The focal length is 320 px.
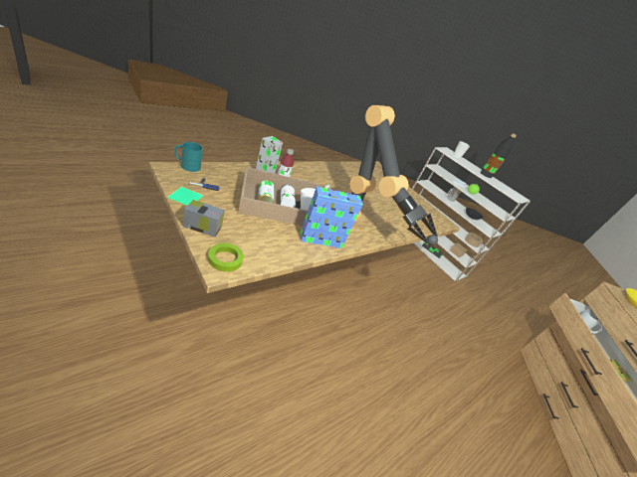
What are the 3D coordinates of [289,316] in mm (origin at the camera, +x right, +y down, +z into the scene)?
(-162, 430, 1774)

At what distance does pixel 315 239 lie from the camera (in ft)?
4.230

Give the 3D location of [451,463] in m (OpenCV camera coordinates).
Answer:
(0.590, 1.001, 1.431)

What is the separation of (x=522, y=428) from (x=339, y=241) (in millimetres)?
1432

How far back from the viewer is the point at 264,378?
1466 mm

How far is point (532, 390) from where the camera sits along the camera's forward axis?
6.270 ft

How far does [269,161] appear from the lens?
4.902 feet

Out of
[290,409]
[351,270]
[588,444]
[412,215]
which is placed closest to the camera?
[412,215]

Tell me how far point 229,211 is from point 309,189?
1.163 feet

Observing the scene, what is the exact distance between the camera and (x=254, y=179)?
1.491 m

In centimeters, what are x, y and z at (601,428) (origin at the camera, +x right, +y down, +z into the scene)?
(131.9, 88.8, 150.1)

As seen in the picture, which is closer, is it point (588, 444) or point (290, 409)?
point (290, 409)

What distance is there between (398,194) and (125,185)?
1.887m

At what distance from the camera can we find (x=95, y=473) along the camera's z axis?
105.1cm

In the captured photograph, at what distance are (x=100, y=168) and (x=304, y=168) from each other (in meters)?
1.515

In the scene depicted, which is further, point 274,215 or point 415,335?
point 415,335

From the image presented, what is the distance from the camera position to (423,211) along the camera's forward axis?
126.2cm

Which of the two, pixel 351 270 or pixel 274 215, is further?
pixel 351 270

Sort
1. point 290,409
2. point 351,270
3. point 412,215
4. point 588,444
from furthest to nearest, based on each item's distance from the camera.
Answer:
point 351,270 → point 588,444 → point 290,409 → point 412,215

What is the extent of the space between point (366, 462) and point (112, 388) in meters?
1.057

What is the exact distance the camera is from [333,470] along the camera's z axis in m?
1.269

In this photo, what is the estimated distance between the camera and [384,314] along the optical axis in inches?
79.20

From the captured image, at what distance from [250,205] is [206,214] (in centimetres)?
21.5
